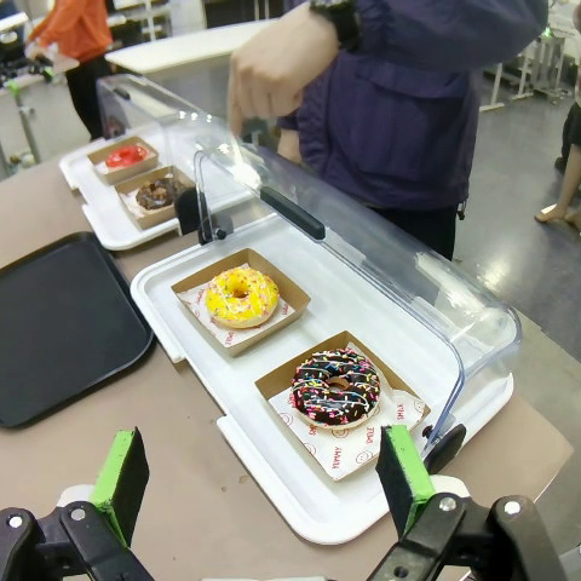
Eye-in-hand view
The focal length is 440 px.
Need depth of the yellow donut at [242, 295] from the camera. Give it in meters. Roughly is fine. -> 0.58 m.
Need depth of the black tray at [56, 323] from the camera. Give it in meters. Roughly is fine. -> 0.57 m.
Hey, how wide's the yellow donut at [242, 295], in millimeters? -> 91 mm.
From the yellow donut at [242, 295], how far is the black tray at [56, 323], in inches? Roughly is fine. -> 11 in.
